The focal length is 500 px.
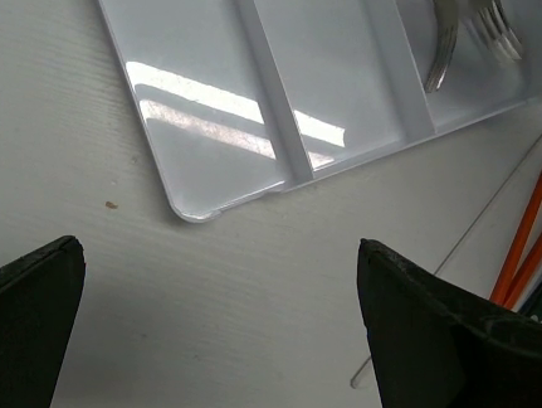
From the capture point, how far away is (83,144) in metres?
0.28

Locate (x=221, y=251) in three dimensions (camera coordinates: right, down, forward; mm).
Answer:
(-30, 29, 300)

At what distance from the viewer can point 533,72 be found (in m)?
0.34

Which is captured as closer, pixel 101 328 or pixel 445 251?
pixel 101 328

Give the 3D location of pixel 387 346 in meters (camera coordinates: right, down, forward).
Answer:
(0.028, 0.034, 0.122)

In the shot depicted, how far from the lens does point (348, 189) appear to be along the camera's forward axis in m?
0.32

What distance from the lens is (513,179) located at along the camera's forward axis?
35.2cm

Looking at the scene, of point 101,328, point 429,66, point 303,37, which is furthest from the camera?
point 429,66

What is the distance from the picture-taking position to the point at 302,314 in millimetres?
315

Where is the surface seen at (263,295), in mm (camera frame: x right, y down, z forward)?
(-5, 56, 308)

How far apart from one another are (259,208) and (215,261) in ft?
0.14

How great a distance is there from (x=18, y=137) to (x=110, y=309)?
0.11 m

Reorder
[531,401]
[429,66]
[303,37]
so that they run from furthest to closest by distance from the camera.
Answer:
[429,66] > [303,37] > [531,401]

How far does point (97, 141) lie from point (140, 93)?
0.122 feet

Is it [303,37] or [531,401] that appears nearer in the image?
[531,401]

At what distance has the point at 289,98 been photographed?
305 mm

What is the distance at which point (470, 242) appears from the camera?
0.34 metres

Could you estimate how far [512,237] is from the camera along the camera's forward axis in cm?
35.3

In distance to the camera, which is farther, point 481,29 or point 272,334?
point 481,29

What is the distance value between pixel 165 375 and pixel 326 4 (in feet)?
0.81

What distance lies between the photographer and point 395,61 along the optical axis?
1.022ft

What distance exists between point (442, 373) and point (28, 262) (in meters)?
0.09

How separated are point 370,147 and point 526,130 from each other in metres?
0.12
